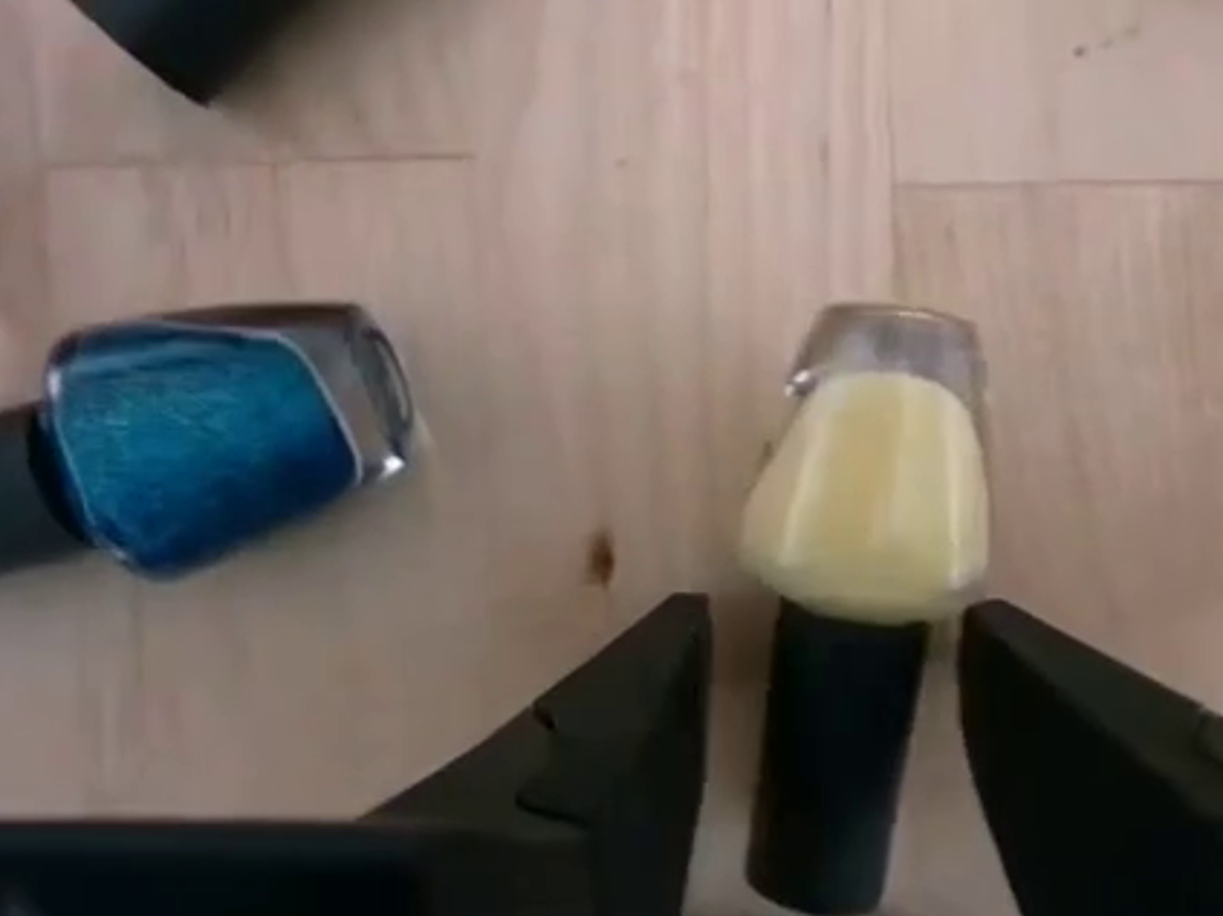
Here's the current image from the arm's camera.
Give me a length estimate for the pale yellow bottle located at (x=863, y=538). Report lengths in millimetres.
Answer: about 32 mm
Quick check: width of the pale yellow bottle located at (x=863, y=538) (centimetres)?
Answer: about 2.0 cm
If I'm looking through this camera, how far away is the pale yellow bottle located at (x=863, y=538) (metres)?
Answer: about 0.084 m
